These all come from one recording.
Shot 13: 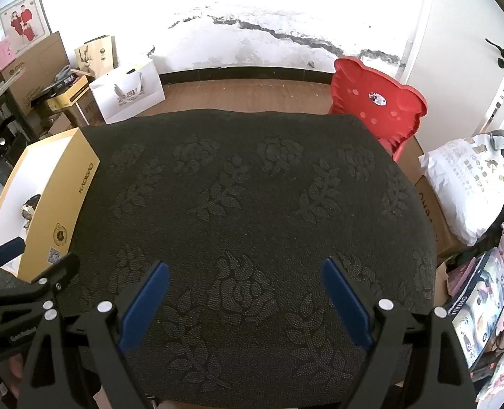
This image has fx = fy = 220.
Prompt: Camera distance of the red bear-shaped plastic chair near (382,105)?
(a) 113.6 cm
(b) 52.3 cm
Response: b

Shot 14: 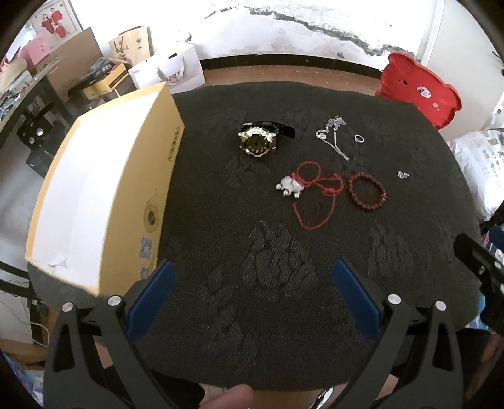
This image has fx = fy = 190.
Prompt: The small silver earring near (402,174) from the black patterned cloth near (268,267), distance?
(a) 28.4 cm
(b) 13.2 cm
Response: a

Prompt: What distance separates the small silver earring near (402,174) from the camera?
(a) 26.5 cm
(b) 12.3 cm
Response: a

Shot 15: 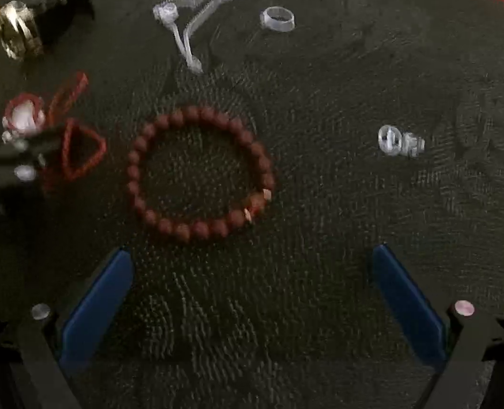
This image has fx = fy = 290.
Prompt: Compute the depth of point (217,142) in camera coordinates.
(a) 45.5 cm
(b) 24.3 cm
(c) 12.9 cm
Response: c

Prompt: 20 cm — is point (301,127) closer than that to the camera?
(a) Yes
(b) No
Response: a

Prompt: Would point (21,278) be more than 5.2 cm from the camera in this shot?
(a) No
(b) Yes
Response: b

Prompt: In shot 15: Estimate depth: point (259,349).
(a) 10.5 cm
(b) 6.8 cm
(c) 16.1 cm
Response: a

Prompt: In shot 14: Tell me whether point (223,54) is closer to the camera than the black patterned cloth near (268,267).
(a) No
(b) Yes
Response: a

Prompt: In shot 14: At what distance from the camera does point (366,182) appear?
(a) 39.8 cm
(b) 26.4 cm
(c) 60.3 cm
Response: b

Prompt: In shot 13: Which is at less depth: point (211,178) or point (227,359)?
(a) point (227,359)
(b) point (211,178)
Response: a

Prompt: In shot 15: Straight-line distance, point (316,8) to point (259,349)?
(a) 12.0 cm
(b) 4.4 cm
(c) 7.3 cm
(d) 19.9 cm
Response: d

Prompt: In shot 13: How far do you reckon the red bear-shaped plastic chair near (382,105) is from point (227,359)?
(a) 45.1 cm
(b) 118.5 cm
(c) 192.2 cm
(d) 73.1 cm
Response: d

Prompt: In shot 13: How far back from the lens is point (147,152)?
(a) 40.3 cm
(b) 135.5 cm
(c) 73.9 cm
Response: a

